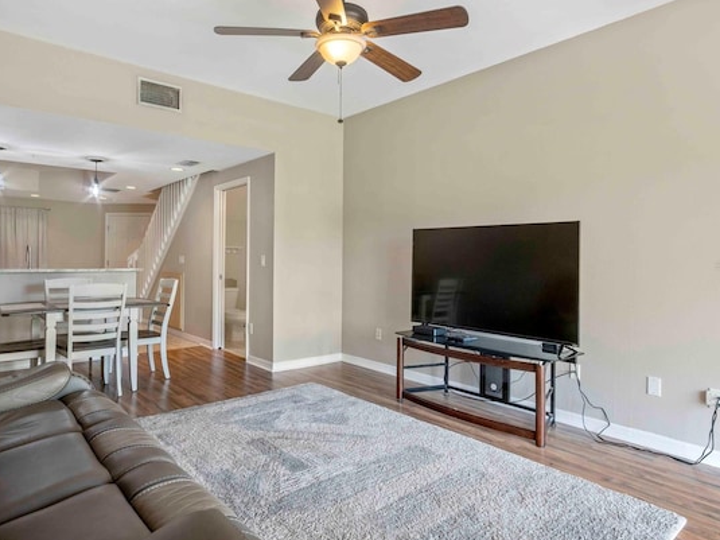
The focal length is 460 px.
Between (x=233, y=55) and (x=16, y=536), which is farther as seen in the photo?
(x=233, y=55)

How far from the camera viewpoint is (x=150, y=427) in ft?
9.93

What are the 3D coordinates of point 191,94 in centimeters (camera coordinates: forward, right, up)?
(398, -150, 156)

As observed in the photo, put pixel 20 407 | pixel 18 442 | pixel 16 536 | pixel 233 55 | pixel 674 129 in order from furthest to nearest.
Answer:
pixel 233 55
pixel 674 129
pixel 20 407
pixel 18 442
pixel 16 536

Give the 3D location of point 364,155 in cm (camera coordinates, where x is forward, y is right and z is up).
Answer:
(502, 4, 125)

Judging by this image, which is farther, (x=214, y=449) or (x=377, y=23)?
(x=214, y=449)

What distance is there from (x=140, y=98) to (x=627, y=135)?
144 inches

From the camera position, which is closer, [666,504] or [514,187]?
[666,504]

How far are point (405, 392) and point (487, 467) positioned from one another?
1307 millimetres

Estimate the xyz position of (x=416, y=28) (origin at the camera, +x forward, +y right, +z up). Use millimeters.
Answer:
(2308, 280, 1210)

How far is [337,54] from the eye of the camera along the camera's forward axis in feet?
7.88

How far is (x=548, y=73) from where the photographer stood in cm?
350

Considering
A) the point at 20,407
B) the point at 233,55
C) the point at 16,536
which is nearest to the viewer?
the point at 16,536

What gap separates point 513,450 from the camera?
2.90 meters

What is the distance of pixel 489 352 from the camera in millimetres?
3263

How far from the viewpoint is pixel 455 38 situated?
10.9 ft

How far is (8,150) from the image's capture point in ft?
14.8

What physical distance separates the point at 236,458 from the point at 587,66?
3.47 metres

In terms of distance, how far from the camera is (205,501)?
1322mm

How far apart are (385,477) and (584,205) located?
7.56 ft

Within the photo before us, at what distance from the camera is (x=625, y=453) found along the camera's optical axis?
9.64 ft

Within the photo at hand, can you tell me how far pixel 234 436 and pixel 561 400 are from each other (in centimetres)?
235

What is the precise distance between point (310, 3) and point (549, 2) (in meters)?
1.48
